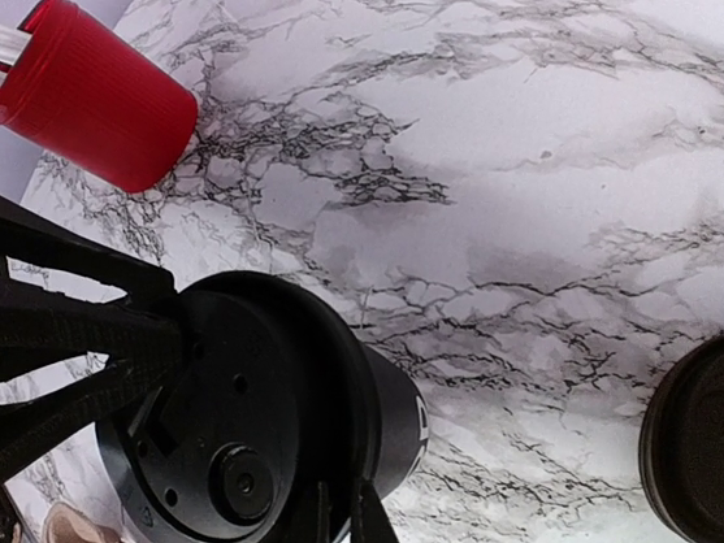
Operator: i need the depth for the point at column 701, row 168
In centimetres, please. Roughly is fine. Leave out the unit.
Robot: 17
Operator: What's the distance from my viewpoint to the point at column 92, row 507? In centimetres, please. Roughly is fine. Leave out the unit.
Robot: 27
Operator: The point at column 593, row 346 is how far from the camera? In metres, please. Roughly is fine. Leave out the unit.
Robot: 0.18
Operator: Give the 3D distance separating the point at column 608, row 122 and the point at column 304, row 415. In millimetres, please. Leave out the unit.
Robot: 208
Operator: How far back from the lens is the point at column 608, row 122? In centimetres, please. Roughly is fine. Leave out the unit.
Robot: 20
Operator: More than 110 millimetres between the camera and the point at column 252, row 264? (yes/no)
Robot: yes
